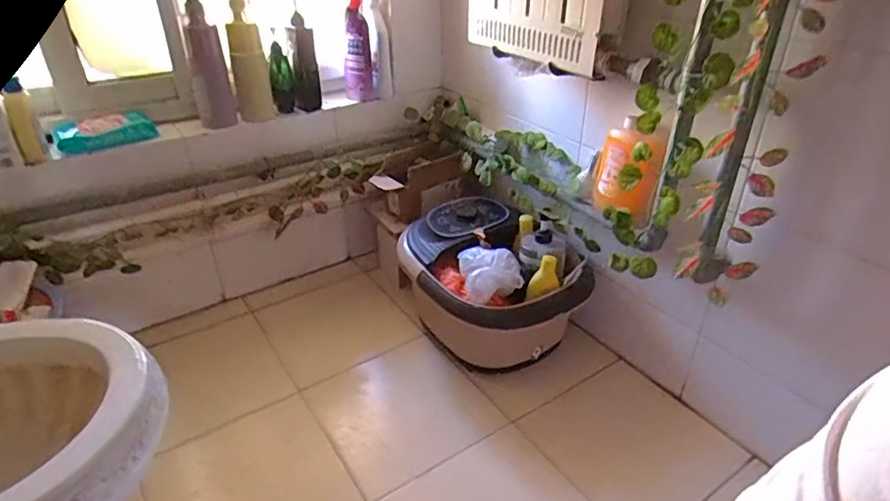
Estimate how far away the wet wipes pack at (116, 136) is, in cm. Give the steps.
Opposite edges: (53, 141), (156, 126)
Physical span ≈ 20.1 cm
Span in pixels = √((156 - 53)² + (141 - 126)²) = 104 px
Focal length ≈ 560 px
Depth = focal length × physical span / span in pixels = 560 × 20.1 / 104 = 108.2 cm
